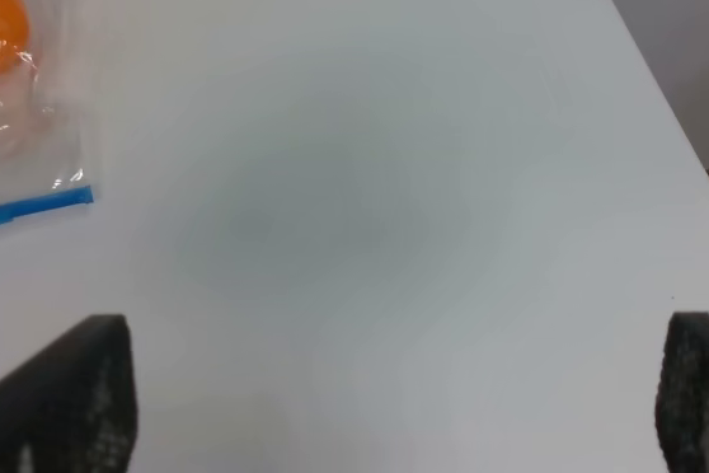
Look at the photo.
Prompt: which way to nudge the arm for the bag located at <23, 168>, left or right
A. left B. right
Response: A

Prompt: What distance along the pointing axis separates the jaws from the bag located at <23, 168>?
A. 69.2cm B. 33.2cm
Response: B

